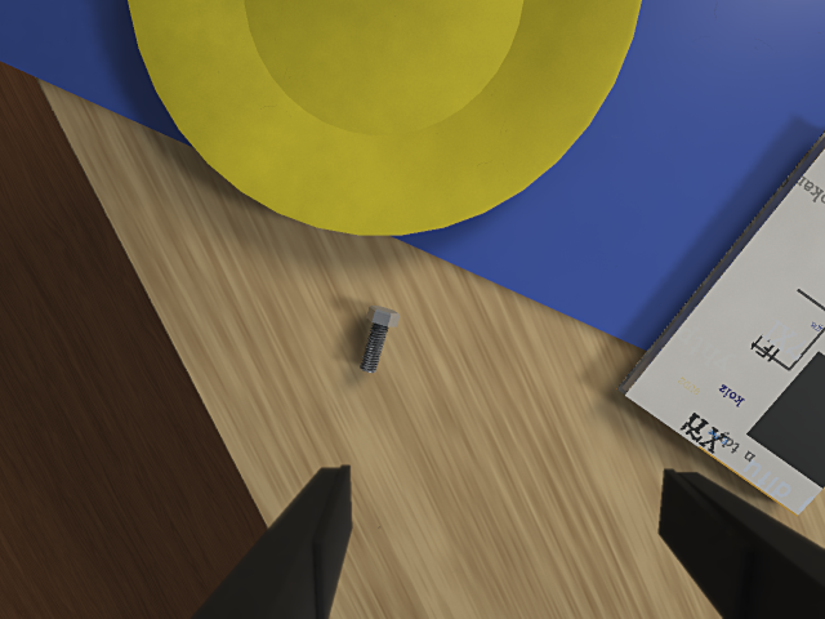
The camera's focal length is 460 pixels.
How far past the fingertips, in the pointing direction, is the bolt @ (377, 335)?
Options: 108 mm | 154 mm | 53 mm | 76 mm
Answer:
154 mm
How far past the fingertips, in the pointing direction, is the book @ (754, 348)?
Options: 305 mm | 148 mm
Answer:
148 mm
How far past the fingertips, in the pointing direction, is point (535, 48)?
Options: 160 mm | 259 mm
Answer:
160 mm
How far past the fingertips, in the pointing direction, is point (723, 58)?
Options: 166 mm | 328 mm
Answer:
166 mm
